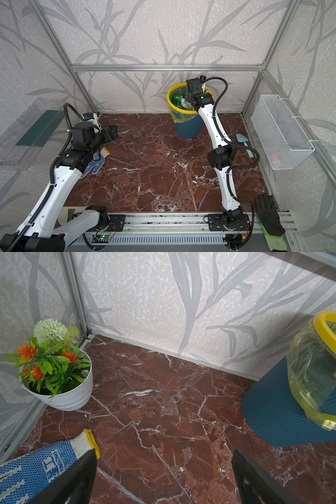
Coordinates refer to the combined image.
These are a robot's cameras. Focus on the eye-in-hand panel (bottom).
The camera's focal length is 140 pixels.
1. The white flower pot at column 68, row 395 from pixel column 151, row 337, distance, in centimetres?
36.7cm
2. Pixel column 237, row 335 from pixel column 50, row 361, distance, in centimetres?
55.1cm
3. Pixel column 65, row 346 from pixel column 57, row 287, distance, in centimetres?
22.8cm
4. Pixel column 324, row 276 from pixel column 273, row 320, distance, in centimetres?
13.3cm
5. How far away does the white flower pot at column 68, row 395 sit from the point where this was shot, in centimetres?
28.5cm
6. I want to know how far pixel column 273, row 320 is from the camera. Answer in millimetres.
469mm
